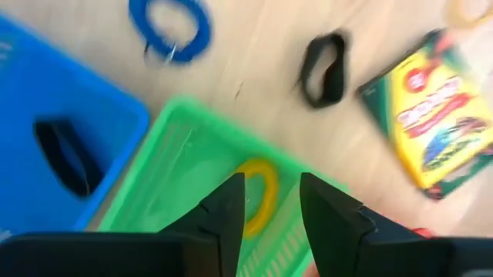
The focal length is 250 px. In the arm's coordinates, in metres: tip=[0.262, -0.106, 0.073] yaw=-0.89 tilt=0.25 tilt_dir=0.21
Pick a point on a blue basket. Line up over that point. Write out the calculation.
Blue basket: pixel (51, 88)
Going straight down, the gripper lands at: (250, 153)
Gap right in the picture: about -0.135 m
Gap up in the picture: about 0.048 m
Picture right, in the arm's axes = (cos(yaw), sin(yaw)) = (cos(-0.89), sin(-0.89)) = (0.629, -0.777)
Picture up, in the arm's axes = (-sin(yaw), cos(yaw)) = (0.777, 0.629)
Move = gap right * picture right + gap up * picture up = -0.135 * (0.629, -0.777) + 0.048 * (0.777, 0.629) = (-0.048, 0.135) m
Target = tip + move = (0.262, -0.106) + (-0.048, 0.135) = (0.214, 0.029) m
Distance to move = sqrt((-0.048)^2 + 0.135^2) = 0.143 m
Lined up before the move (within 0.02 m)? 0.143 >= 0.02, so no
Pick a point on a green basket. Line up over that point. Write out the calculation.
Green basket: pixel (197, 147)
Going straight down, the gripper lands at: (250, 153)
Gap right in the picture: about -0.039 m
Gap up in the picture: about 0.006 m
Picture right, in the arm's axes = (cos(yaw), sin(yaw)) = (cos(-0.89), sin(-0.89)) = (0.629, -0.777)
Picture up, in the arm's axes = (-sin(yaw), cos(yaw)) = (0.777, 0.629)
Move = gap right * picture right + gap up * picture up = -0.039 * (0.629, -0.777) + 0.006 * (0.777, 0.629) = (-0.020, 0.034) m
Target = tip + move = (0.262, -0.106) + (-0.020, 0.034) = (0.242, -0.072) m
Distance to move = sqrt((-0.020)^2 + 0.034^2) = 0.039 m
Lined up before the move (within 0.02 m)? 0.039 >= 0.02, so no
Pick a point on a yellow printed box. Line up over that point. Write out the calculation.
Yellow printed box: pixel (425, 103)
Going straight down, the gripper lands at: (250, 153)
Gap right in the picture: about 0.140 m
Gap up in the picture: about 0.038 m
Picture right, in the arm's axes = (cos(yaw), sin(yaw)) = (cos(-0.89), sin(-0.89)) = (0.629, -0.777)
Picture up, in the arm's axes = (-sin(yaw), cos(yaw)) = (0.777, 0.629)
Move = gap right * picture right + gap up * picture up = 0.140 * (0.629, -0.777) + 0.038 * (0.777, 0.629) = (0.118, -0.085) m
Target = tip + move = (0.262, -0.106) + (0.118, -0.085) = (0.380, -0.191) m
Distance to move = sqrt(0.118^2 + (-0.085)^2) = 0.145 m
Lined up before the move (within 0.02 m)? 0.145 >= 0.02, so no
